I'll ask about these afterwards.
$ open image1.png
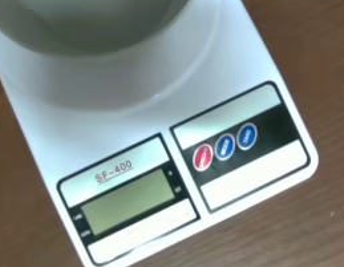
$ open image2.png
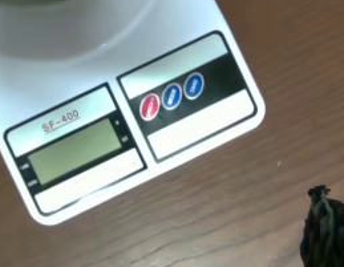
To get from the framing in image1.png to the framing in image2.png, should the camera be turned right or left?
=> Right
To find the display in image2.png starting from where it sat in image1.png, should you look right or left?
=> Left
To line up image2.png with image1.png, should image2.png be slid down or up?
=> Down
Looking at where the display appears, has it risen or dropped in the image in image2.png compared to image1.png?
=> Risen
